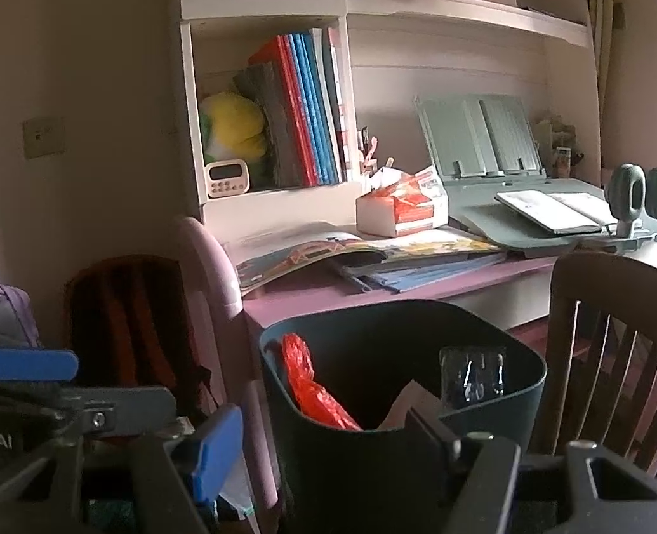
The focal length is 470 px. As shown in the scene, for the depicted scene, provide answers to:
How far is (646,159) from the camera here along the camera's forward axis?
110.2 cm

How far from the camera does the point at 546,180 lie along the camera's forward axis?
104.3 cm

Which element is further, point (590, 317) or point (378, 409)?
point (590, 317)

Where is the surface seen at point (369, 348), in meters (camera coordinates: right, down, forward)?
(0.046, 0.090, 0.522)

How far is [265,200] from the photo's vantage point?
82.8 cm

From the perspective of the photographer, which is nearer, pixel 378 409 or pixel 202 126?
pixel 378 409

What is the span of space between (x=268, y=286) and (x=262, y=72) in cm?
43.4

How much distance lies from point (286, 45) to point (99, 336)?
66.4 cm

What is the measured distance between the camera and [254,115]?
2.755 ft

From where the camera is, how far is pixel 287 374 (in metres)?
0.422

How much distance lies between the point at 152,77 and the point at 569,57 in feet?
3.718

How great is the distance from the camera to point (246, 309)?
535 mm

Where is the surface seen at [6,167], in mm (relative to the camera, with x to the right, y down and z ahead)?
(-669, -221, 807)

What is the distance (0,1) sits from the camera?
71.4 centimetres

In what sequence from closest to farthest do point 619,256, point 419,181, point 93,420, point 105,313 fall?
1. point 93,420
2. point 619,256
3. point 419,181
4. point 105,313

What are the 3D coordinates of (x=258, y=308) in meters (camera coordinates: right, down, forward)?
(-0.081, 0.048, 0.537)

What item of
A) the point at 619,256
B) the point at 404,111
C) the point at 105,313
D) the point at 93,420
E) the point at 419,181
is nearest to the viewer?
the point at 93,420

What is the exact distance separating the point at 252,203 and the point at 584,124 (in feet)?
3.324

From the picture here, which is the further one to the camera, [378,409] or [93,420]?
[378,409]

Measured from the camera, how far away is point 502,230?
0.715m

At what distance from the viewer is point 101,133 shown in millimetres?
877

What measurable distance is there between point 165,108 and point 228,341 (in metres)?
0.603

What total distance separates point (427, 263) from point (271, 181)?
389 mm
